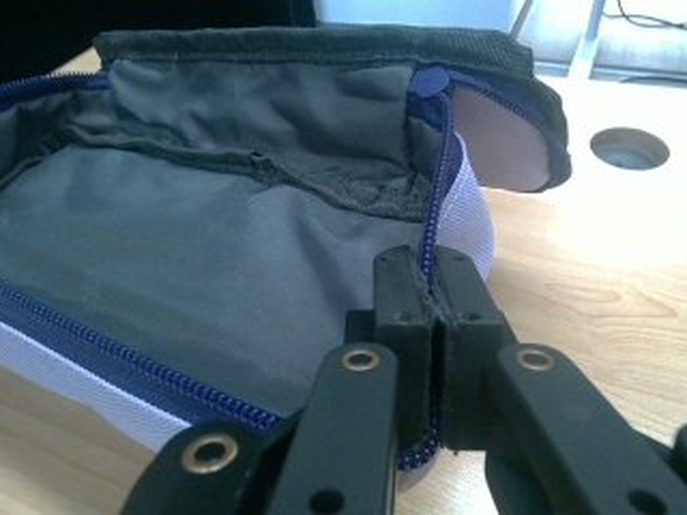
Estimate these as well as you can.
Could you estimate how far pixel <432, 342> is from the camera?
Depth: 0.082 meters.
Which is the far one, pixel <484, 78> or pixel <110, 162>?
Looks like pixel <110, 162>.
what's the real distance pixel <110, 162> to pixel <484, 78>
roughly 0.162 meters
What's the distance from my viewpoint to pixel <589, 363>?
It's about 0.207 meters away.
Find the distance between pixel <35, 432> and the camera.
Roughly 0.231 meters.
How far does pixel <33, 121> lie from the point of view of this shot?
It's roughly 0.216 meters from the lens.
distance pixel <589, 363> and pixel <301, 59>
Estimated: 0.185 meters.
